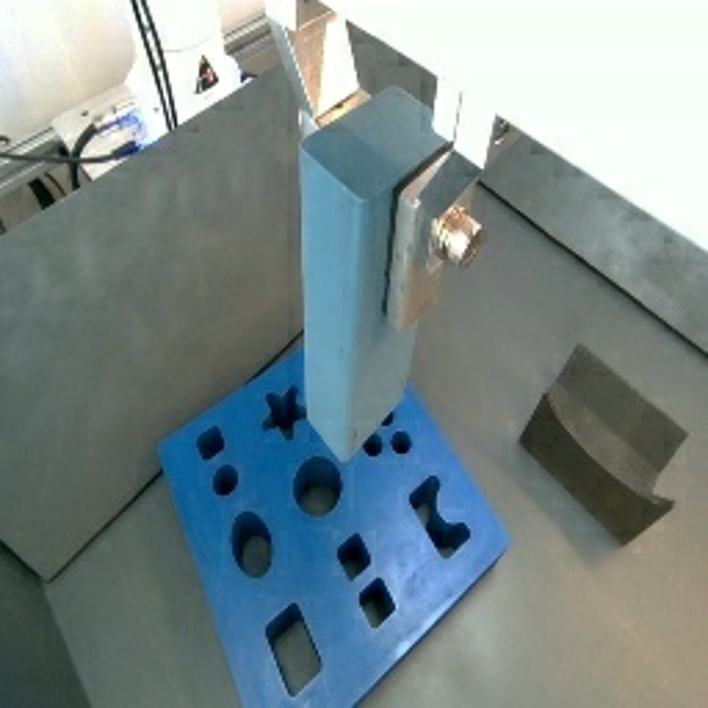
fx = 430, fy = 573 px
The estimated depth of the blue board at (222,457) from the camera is 0.395 m.
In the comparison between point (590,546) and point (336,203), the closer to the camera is point (336,203).
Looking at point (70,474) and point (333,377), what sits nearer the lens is point (333,377).
